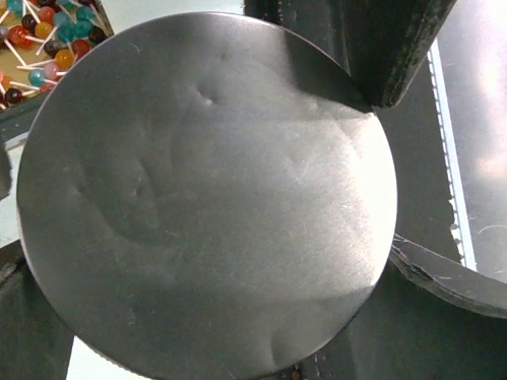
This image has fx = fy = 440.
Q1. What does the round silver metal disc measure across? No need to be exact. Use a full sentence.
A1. To grasp the round silver metal disc, the gripper must open about 8 centimeters.

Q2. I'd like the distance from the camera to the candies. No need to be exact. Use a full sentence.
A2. The image puts the candies at a depth of 37 centimeters.

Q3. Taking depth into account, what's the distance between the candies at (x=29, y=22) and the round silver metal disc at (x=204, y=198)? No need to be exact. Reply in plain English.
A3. Straight-line distance, the candies to the round silver metal disc: 34 centimeters.

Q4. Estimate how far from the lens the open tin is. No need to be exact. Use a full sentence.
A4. The depth of the open tin is 37 centimeters.

